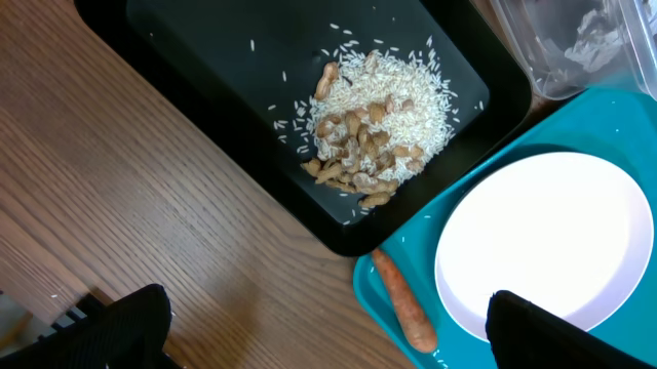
1. Closer to the gripper's fingertips: the carrot @ 418,329 or the teal tray @ 603,126?
A) the teal tray
B) the carrot
B
2. Hey, quick one: is the black tray @ 181,40 or the white bowl @ 546,237 farther from the gripper's fingertips?
A) the black tray
B) the white bowl
B
